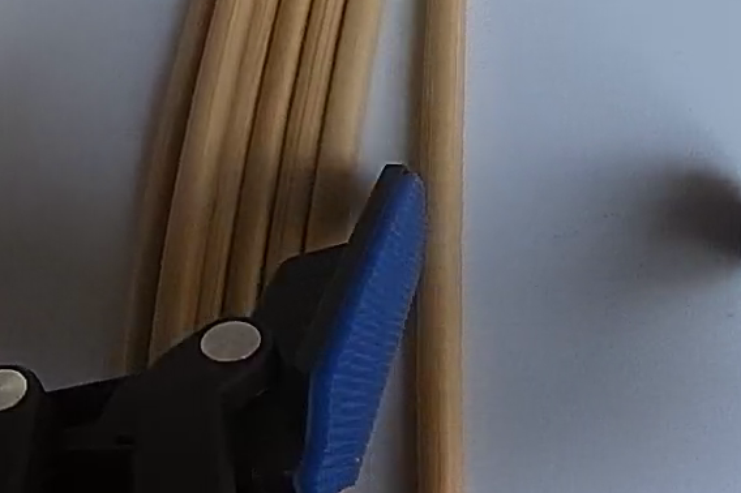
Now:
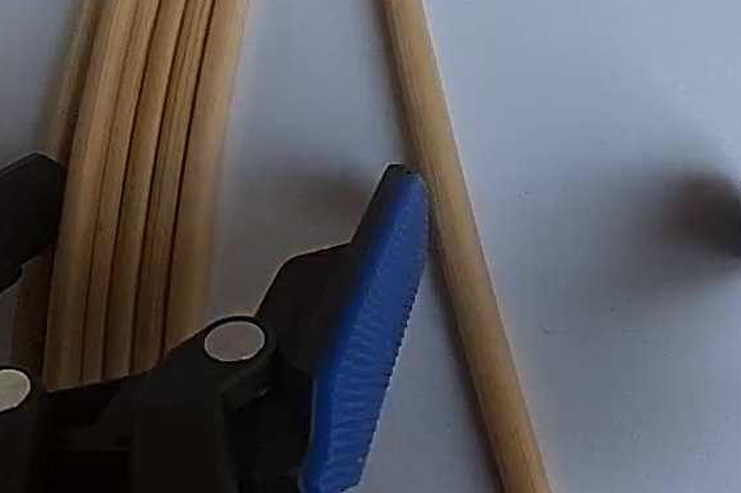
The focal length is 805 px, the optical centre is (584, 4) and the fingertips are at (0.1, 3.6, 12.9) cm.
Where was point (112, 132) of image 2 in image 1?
[236, 98]
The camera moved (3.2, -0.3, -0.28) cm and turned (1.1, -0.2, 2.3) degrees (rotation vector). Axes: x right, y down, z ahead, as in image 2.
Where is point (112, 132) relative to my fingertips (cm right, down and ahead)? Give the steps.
Same point in image 1: (236, 98)
Lens distortion: too large to triangulate
Depth by eye ≈ 13.8 cm
Right of the camera ≈ -9.3 cm
Down from the camera ≈ 2.5 cm
From the fingertips = (right, down, depth) - fingertips = (-9.3, 2.5, 13.8) - (0.1, 3.6, 12.9) = (-9.4, -1.1, 0.9) cm
Would the fingertips close on that exact spot? no
